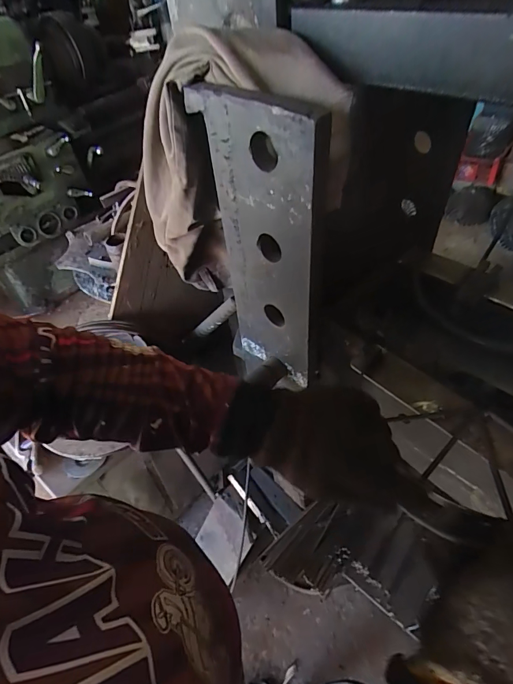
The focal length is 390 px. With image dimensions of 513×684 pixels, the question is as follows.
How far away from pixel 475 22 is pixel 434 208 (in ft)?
1.12

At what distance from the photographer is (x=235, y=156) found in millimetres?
347

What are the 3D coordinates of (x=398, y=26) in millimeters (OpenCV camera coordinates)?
(100, -221, 272)

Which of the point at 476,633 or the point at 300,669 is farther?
the point at 300,669

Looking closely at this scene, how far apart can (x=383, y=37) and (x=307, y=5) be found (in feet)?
0.25

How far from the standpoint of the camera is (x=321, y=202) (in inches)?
12.83

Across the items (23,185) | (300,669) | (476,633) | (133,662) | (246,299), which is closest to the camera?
(133,662)

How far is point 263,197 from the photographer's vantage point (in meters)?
0.35

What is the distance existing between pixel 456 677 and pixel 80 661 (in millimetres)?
218

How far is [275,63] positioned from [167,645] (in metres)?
0.43

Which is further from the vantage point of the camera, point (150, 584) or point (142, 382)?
point (142, 382)

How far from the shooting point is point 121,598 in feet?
0.80

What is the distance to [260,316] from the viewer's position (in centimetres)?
48.4

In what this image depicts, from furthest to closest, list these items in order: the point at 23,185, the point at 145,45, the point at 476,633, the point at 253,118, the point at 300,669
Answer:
the point at 145,45 → the point at 23,185 → the point at 300,669 → the point at 253,118 → the point at 476,633

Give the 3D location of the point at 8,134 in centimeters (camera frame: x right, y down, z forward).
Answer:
(-99.5, -83.2, 155.6)

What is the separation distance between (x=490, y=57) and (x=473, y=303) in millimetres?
335

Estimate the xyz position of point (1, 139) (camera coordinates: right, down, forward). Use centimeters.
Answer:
(-102.9, -81.7, 156.2)

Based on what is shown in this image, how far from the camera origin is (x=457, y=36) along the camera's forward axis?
0.841 ft

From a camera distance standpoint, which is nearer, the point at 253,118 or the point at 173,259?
the point at 253,118

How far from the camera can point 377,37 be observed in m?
0.29

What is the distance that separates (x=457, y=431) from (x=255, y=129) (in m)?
0.34

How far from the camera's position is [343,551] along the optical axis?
30.77 inches

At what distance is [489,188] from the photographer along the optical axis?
2170mm
